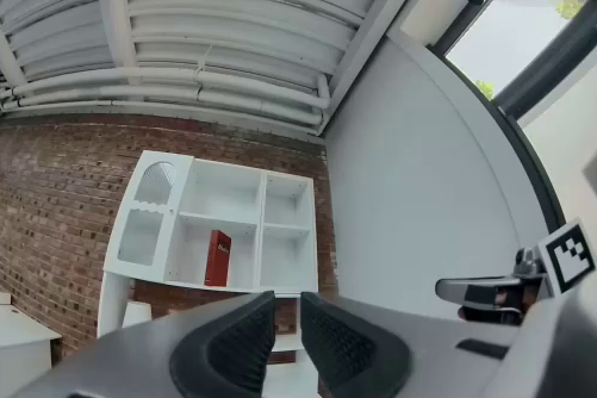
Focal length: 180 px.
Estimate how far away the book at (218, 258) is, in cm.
82.8
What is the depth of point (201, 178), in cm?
105.2
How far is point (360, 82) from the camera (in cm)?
124.7
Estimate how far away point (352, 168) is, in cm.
125.4
